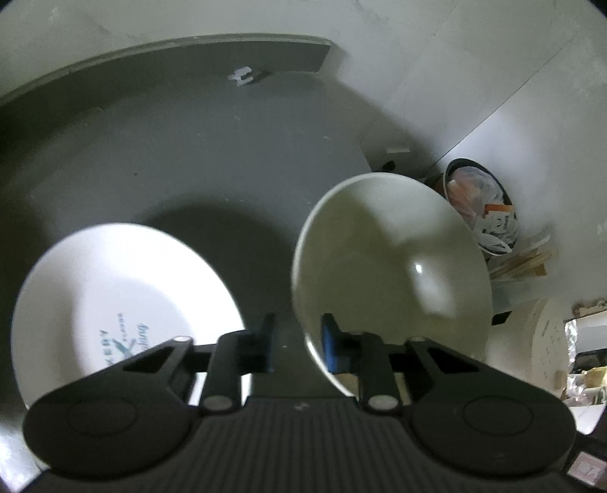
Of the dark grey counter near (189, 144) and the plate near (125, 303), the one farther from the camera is the dark grey counter.
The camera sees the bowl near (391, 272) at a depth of 21 centimetres.
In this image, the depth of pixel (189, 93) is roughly 24 centimetres.
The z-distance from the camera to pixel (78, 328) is 15 centimetres.
